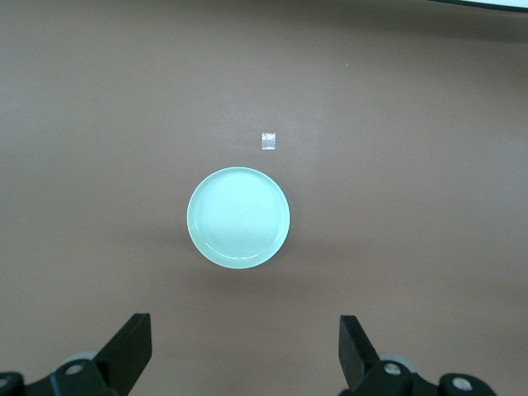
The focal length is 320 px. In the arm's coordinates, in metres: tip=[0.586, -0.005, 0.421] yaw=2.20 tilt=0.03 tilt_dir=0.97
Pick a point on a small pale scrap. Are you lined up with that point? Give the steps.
Small pale scrap: pixel (268, 141)
Where the gripper would land: (259, 209)
Offset right in the picture ≈ 0.019 m
Offset up in the picture ≈ 0.123 m
Picture right, in the arm's axes = (cos(yaw), sin(yaw)) = (cos(2.20), sin(2.20)) = (-0.589, 0.808)
Picture up, in the arm's axes = (-sin(yaw), cos(yaw)) = (-0.808, -0.589)
Move = offset right × picture right + offset up × picture up = 0.019 × (-0.589, 0.808) + 0.123 × (-0.808, -0.589) = (-0.111, -0.057) m
Goal = tip + move = (0.586, -0.005) + (-0.111, -0.057) = (0.475, -0.062) m
Distance to move = √((-0.111)² + (-0.057)²) = 0.125 m
Lined up (within 0.02 m)? 0.125 ≥ 0.02, so no
